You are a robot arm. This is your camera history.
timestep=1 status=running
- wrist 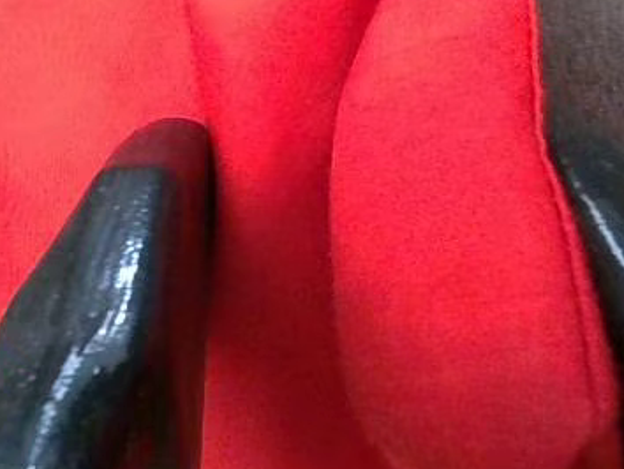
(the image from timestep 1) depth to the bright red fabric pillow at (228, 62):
87 mm
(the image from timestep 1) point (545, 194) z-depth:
65 mm
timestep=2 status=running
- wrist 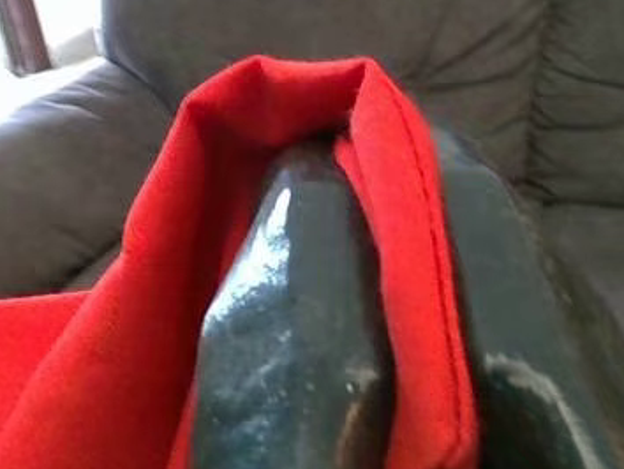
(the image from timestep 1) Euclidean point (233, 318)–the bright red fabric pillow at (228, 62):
32 mm
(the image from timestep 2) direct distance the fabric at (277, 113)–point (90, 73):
1056 mm
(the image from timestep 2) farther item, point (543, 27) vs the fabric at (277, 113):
point (543, 27)
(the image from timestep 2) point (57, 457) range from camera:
75 mm
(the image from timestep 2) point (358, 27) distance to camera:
899 mm
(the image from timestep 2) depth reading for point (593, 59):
841 mm
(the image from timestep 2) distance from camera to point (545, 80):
869 mm
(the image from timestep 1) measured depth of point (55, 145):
122 mm
